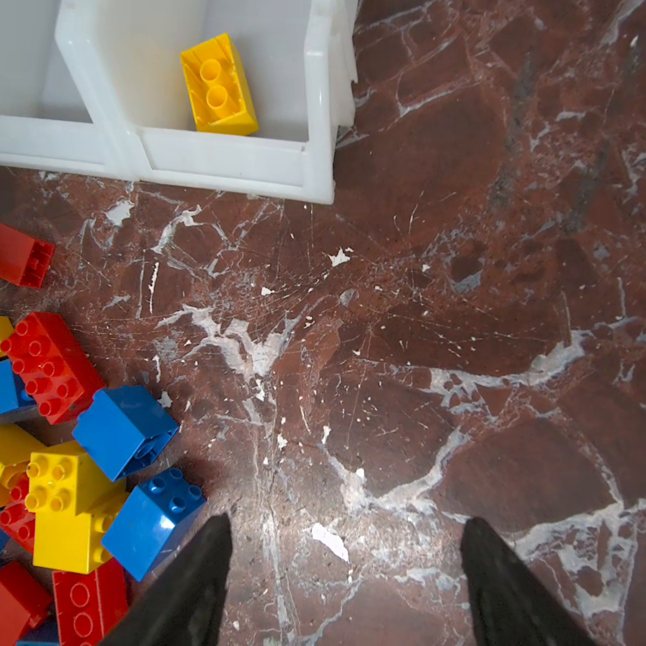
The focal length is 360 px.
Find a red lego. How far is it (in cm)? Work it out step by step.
Pixel: (15, 257)
Edge pixels: (5, 280), (24, 234)
Apparent span = sqrt((24 - 5)^2 + (280 - 234)^2) = 50 px
True span: about 3.2 cm
Depth = focal length * true span / apparent span = 360 * 3.2 / 50 = 23.0 cm
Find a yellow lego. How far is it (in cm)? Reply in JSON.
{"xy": [212, 68], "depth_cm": 21.5}
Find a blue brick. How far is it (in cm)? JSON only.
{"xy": [159, 512], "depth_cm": 20.2}
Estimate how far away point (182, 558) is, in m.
0.076
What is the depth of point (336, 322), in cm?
22.1
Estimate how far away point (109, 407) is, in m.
0.210
